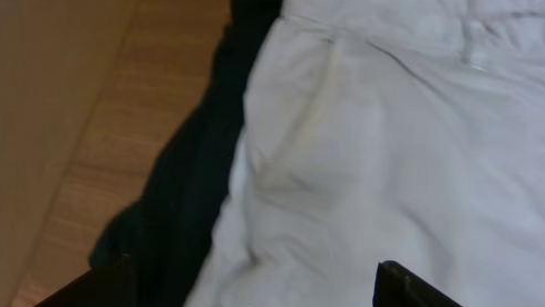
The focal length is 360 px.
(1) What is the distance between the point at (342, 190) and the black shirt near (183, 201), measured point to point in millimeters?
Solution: 122
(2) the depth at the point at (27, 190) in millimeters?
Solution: 320
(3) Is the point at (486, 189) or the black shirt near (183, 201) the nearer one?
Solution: point at (486, 189)
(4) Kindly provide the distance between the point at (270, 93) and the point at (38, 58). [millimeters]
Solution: 217
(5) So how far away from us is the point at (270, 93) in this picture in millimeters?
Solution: 256
